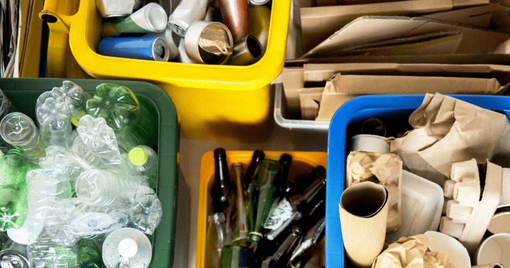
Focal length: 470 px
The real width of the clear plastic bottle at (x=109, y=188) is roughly 6 centimeters.
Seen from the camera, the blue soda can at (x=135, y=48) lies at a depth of 95 centimeters.
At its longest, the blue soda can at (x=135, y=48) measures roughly 14 centimeters.
